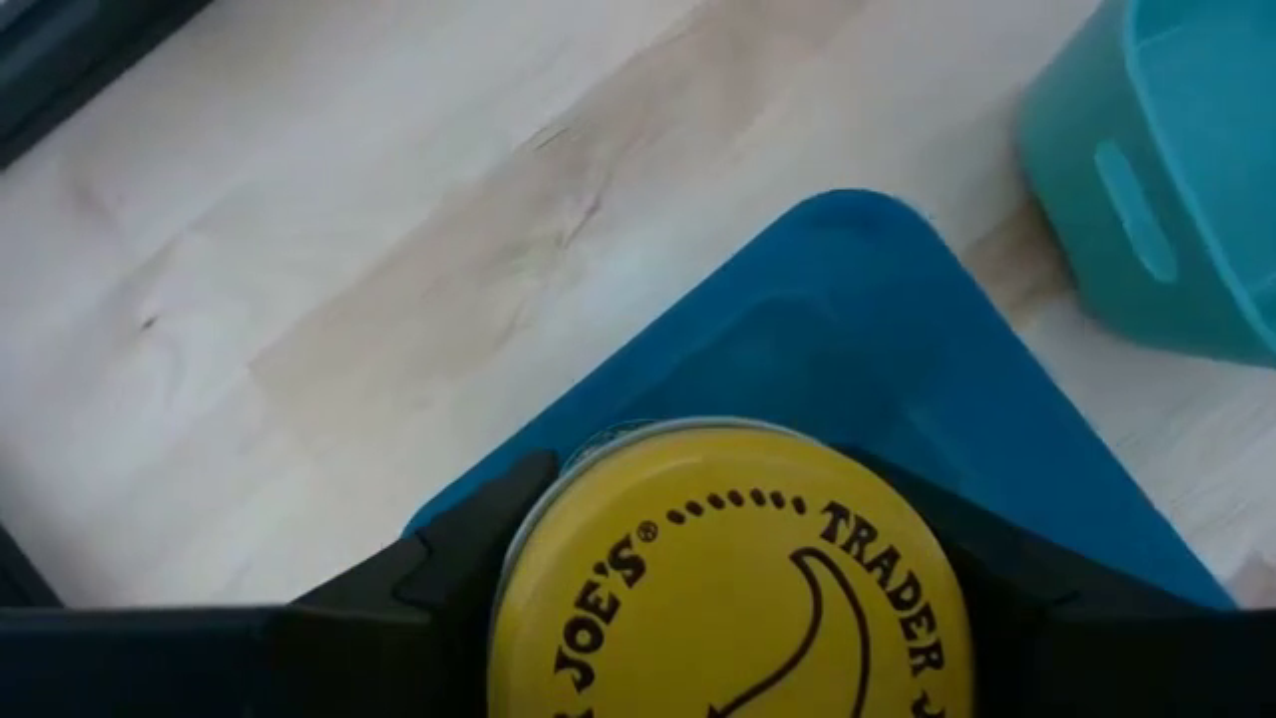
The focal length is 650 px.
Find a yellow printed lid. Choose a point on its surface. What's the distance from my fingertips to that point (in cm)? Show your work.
Where the fingertips would meet: at (702, 478), depth ≈ 11.0 cm
Yellow printed lid: at (732, 585), depth ≈ 6.3 cm
Forward = object depth - fingertip depth = 6.3 - 11.0 = -4.7 cm
Right of the fingertips ≈ -0.1 cm
Down from the fingertips ≈ 0.2 cm
Total distance = sqrt(forward^2 + right^2 + down^2) = sqrt((-4.7)^2 + (-0.1)^2 + 0.2^2) = 4.7 cm
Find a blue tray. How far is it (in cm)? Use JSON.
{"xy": [878, 330], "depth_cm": 12.9}
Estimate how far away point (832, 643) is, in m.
0.063
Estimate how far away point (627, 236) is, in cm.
19.0
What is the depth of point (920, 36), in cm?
18.7
